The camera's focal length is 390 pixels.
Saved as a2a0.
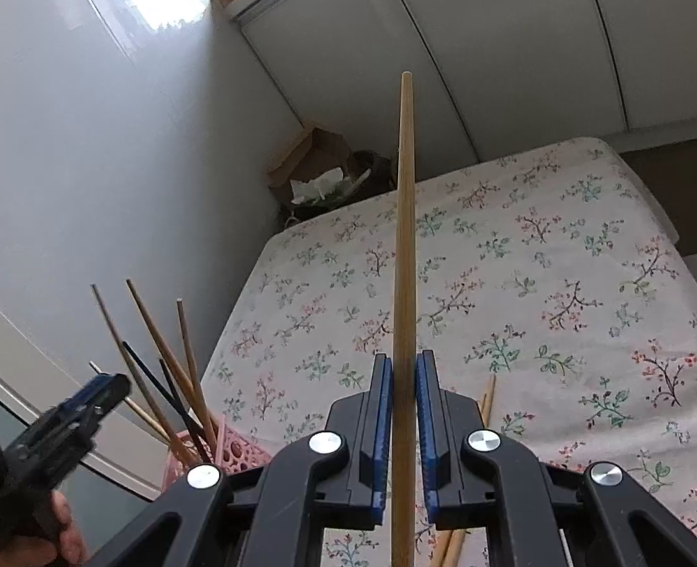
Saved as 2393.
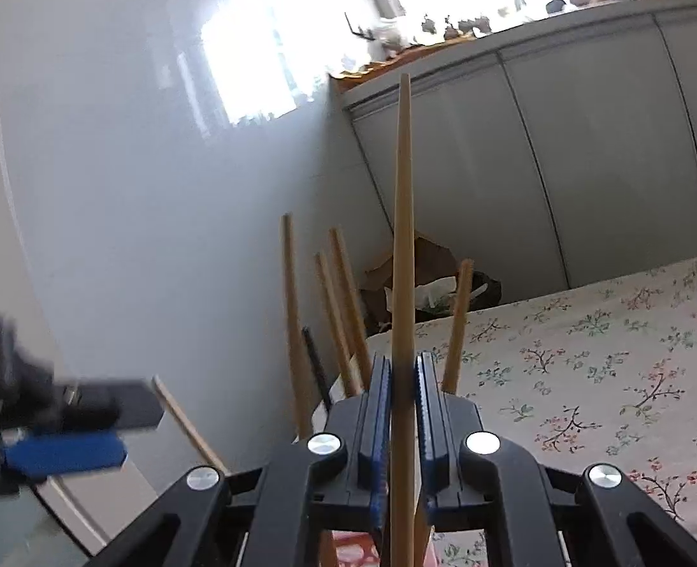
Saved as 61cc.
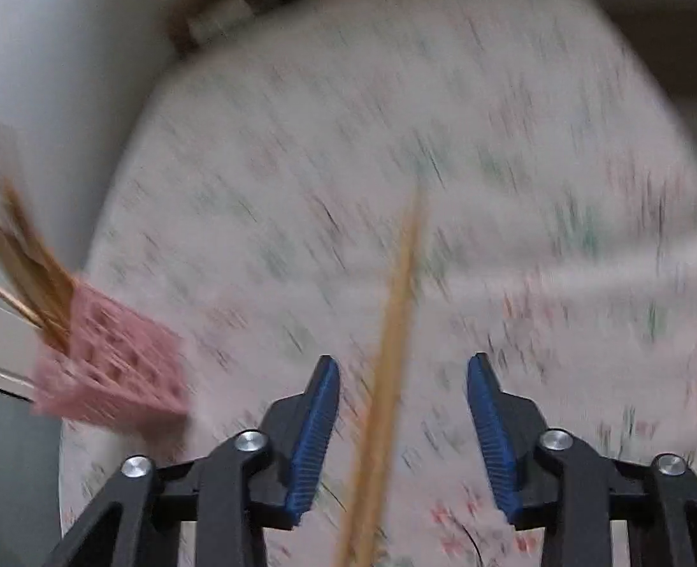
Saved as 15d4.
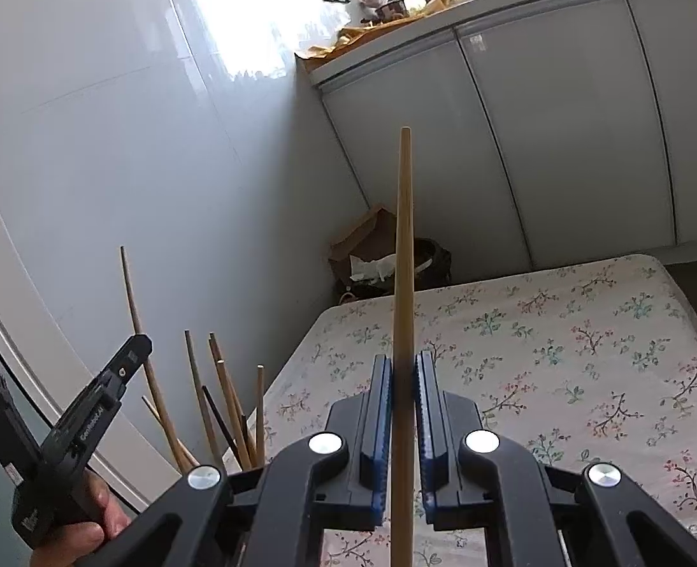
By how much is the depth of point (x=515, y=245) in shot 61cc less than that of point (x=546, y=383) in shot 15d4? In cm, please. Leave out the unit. 16.1
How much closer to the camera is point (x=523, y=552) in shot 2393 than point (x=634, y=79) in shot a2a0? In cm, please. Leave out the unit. 56.8
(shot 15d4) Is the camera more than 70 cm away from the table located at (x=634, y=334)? no
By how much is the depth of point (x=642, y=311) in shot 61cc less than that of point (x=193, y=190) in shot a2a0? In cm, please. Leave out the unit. 54.8
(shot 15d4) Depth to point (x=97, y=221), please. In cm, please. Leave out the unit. 50.7
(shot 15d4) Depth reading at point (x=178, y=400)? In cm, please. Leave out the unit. 58.4
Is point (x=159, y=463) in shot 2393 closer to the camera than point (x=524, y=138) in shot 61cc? no
